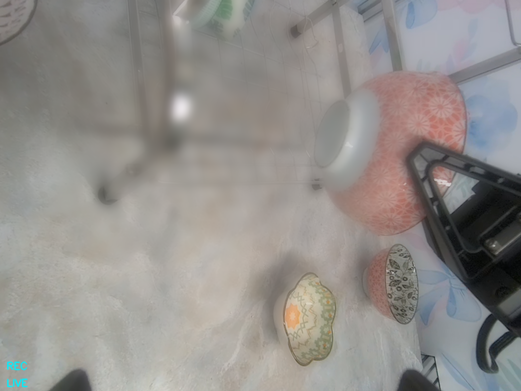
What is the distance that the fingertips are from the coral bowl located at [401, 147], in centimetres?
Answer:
16.0 centimetres
